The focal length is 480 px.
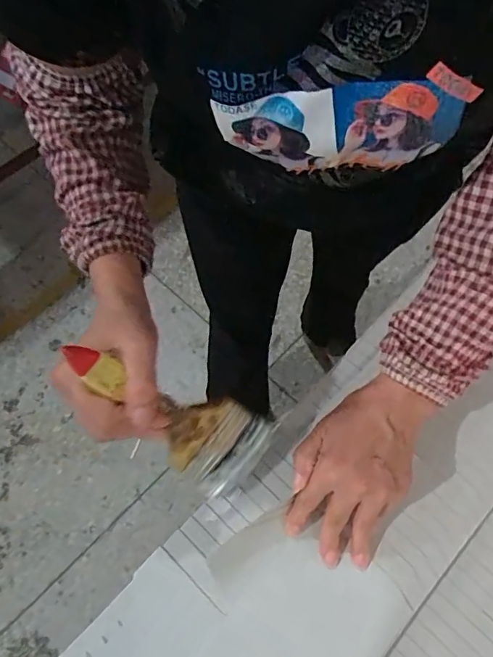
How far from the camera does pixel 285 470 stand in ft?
1.462

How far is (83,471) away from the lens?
46.87 inches

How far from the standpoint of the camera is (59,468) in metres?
1.196

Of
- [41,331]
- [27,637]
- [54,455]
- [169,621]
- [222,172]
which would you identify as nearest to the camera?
[169,621]

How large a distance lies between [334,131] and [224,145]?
0.290m

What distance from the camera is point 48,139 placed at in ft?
1.260

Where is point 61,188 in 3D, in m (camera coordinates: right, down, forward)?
(-0.153, -0.116, 0.395)

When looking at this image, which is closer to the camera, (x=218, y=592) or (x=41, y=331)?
(x=218, y=592)

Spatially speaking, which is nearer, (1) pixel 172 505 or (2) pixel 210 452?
(2) pixel 210 452

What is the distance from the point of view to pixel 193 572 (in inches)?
15.91

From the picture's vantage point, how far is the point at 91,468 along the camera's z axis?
1194 mm

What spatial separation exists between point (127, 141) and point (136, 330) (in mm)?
176

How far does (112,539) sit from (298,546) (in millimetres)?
837

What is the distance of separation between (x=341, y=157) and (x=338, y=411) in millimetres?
195

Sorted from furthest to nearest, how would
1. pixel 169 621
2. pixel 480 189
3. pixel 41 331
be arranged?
1. pixel 41 331
2. pixel 169 621
3. pixel 480 189

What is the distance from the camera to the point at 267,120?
0.275 meters

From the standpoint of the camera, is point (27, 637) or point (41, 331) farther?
point (41, 331)

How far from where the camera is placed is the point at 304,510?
0.398 metres

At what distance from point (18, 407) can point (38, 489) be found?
0.229 meters

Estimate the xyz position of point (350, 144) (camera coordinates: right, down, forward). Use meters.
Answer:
(0.062, -0.110, 0.286)

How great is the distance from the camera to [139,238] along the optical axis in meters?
0.393

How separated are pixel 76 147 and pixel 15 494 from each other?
1.052m

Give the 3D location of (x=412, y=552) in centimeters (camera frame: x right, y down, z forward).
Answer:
(14.3, 19.4, 41.5)
